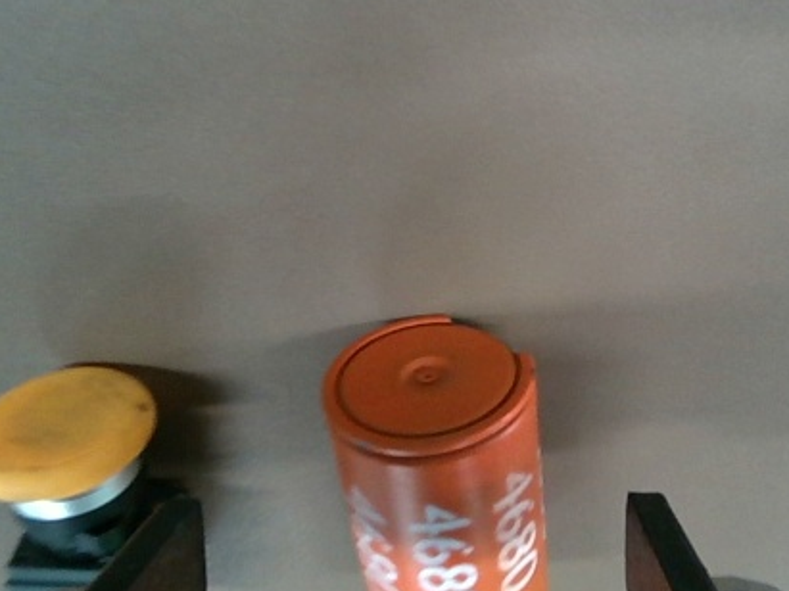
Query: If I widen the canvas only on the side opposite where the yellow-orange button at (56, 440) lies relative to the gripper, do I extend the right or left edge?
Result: Right.
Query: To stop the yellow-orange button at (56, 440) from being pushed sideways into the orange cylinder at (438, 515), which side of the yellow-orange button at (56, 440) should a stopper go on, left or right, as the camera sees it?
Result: Right.
